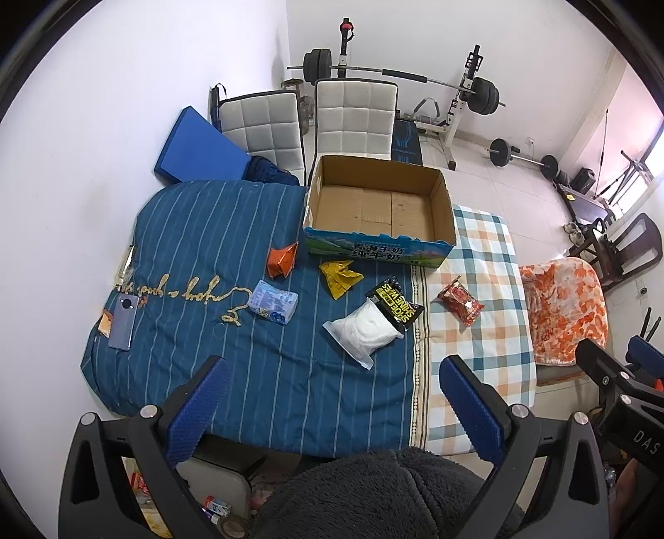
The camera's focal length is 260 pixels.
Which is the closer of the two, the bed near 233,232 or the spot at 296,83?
The bed near 233,232.
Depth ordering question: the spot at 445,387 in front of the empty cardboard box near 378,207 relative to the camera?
Yes.
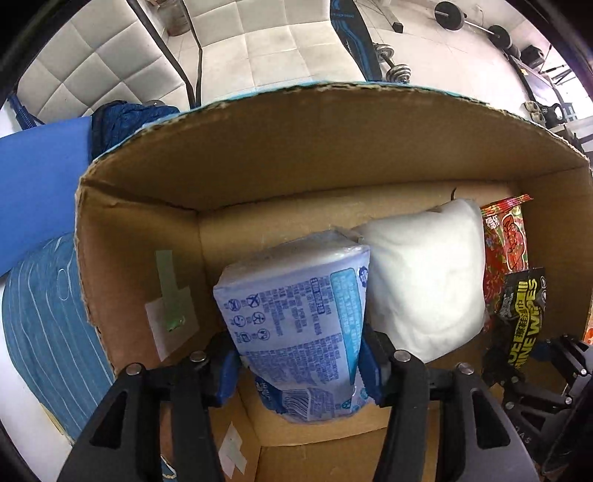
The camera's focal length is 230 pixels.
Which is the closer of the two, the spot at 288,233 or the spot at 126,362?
The spot at 126,362.
